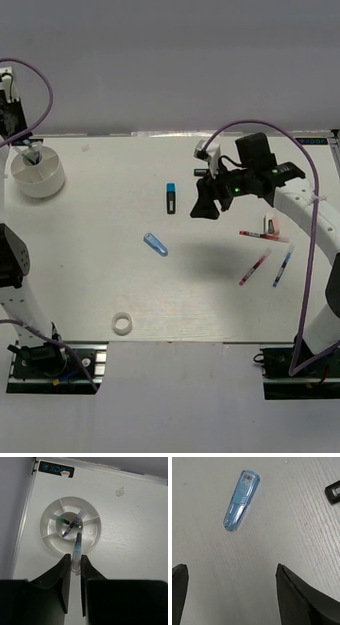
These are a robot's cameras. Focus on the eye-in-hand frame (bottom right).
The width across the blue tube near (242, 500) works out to 25 millimetres.
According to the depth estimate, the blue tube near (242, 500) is 328 millimetres from the camera.
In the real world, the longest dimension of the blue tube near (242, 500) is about 87 millimetres.
